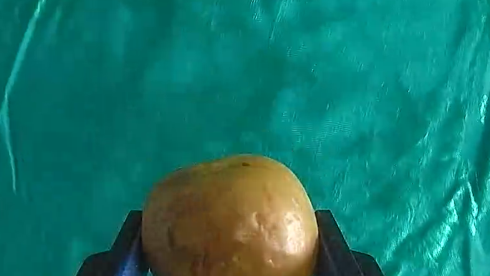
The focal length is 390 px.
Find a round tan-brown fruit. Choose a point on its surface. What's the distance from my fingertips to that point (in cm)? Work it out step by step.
Where the fingertips would meet: pixel (231, 228), depth ≈ 12.9 cm
Round tan-brown fruit: pixel (230, 234), depth ≈ 9.2 cm
Ahead = object depth − fingertip depth = 9.2 − 12.9 = -3.7 cm
Right of the fingertips ≈ -0.1 cm
Down from the fingertips ≈ -0.9 cm
Straight-line distance = √(ahead² + right² + down²) = √((-3.7)² + (-0.1)² + (-0.9)²) = 3.8 cm
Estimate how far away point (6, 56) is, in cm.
18.9
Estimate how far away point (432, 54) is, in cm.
17.2
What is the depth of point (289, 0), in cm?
17.9
